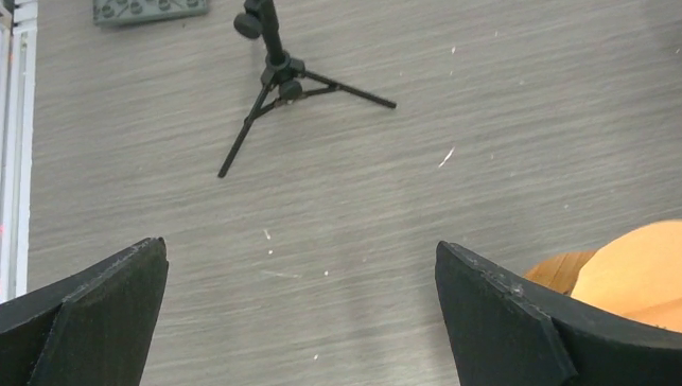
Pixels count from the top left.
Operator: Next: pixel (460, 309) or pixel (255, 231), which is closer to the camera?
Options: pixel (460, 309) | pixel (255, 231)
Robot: pixel (460, 309)
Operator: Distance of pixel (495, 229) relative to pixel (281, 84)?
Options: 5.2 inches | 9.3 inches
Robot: 9.3 inches
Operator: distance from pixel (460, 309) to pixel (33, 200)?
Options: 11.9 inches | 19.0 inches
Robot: 19.0 inches
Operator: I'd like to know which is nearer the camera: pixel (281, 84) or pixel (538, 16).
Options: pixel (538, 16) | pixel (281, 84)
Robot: pixel (281, 84)
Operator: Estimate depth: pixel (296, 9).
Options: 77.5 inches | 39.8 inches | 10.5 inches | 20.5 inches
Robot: 20.5 inches
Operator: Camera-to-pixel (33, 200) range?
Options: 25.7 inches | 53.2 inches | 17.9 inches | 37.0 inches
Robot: 17.9 inches
